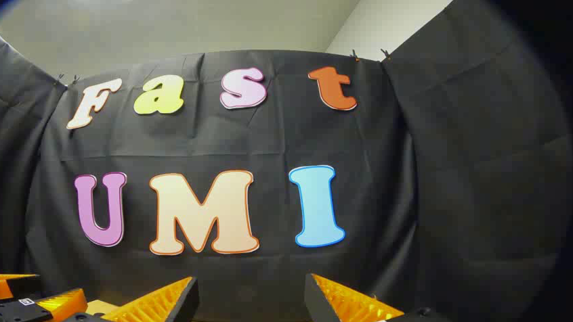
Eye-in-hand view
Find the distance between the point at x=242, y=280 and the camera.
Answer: Around 23.7 in
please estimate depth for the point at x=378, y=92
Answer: Around 39.1 in
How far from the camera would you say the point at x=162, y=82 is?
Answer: Around 32.5 in
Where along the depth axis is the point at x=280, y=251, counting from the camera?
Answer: Around 26.0 in
